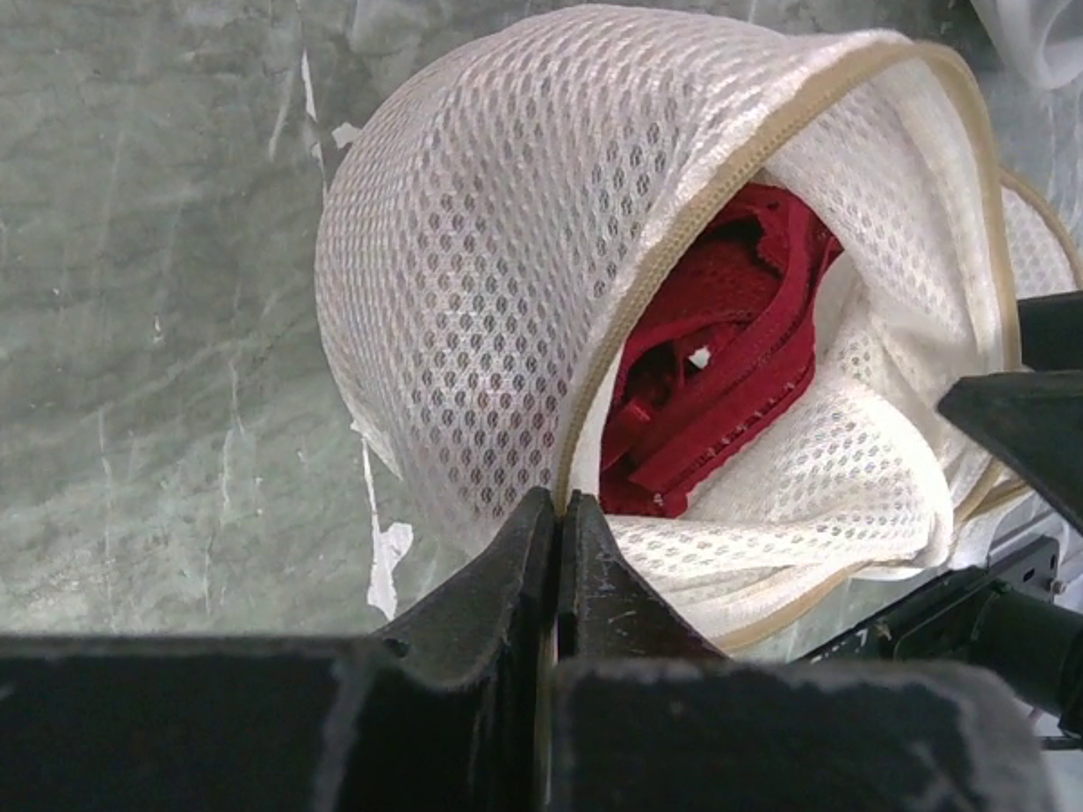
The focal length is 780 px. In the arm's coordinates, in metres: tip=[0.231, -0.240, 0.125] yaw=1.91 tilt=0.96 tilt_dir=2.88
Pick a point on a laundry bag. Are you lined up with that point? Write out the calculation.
Laundry bag: pixel (544, 260)
Going straight down, the gripper lands at: (347, 428)
Gap right in the image ≈ -0.003 m
Gap up in the image ≈ 0.046 m
Image right, in the arm's axes = (cos(yaw), sin(yaw)) = (cos(1.91), sin(1.91)) = (-0.333, 0.943)
Image up, in the arm's axes = (-sin(yaw), cos(yaw)) = (-0.943, -0.333)
Move = gap right * image right + gap up * image up = -0.003 * (-0.333, 0.943) + 0.046 * (-0.943, -0.333) = (-0.042, -0.018) m
New position = tip + move = (0.231, -0.240) + (-0.042, -0.018) = (0.189, -0.258) m
Length of the move = sqrt((-0.042)^2 + (-0.018)^2) = 0.046 m
Lined up (within 0.02 m)? 0.046 >= 0.02, so no
